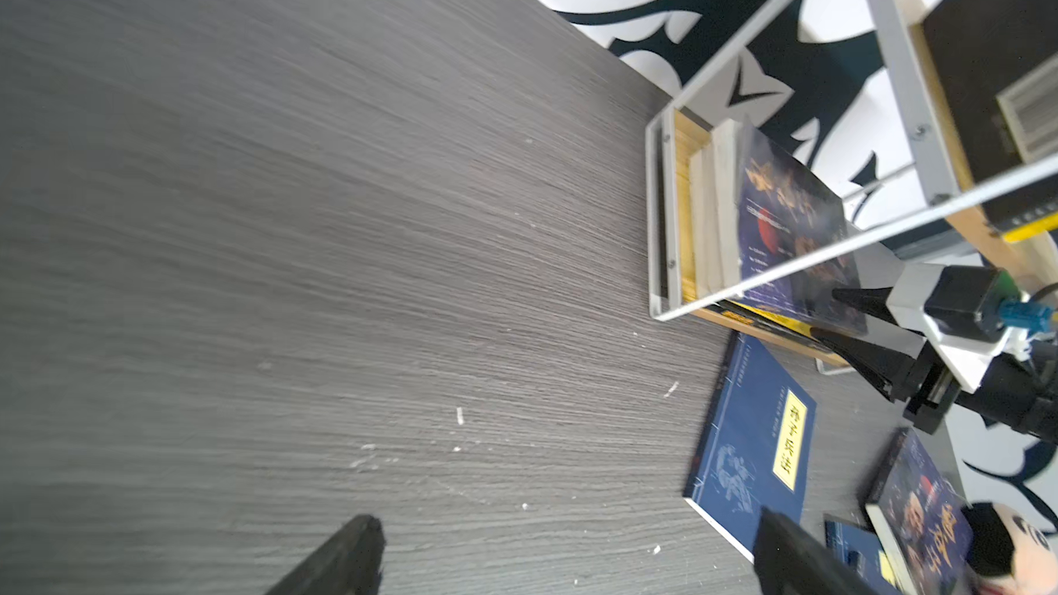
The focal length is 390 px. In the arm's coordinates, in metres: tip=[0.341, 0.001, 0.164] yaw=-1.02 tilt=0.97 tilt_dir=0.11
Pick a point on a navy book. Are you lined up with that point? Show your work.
Navy book: pixel (790, 211)
Going straight down, the gripper lands at: (420, 507)
Error right in the picture ≈ 0.278 m
Error up in the picture ≈ 0.227 m
Picture right, in the arm's axes = (cos(yaw), sin(yaw)) = (cos(-1.02), sin(-1.02)) = (0.523, -0.852)
Picture up, in the arm's axes = (-sin(yaw), cos(yaw)) = (0.852, 0.523)
Move = error right × picture right + error up × picture up = 0.278 × (0.523, -0.852) + 0.227 × (0.852, 0.523) = (0.339, -0.118) m
New position = tip + move = (0.341, 0.001) + (0.339, -0.118) = (0.680, -0.117) m
Length of the move = √(0.339² + (-0.118)²) = 0.359 m
Lined up (within 0.02 m)? 0.359 ≥ 0.02, so no
